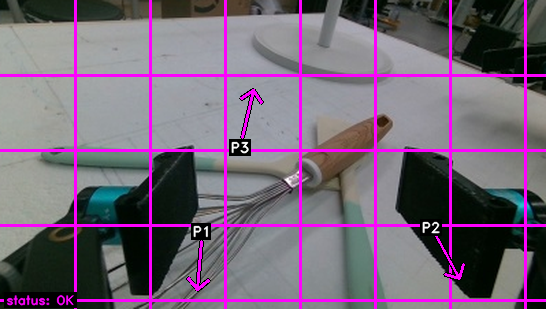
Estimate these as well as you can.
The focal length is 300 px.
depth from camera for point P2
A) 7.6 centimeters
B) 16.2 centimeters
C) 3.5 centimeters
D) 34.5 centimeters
A
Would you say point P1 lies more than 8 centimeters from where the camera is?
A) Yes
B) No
A
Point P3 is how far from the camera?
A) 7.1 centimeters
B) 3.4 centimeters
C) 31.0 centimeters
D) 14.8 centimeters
C
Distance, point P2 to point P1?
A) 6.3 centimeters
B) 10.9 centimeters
B
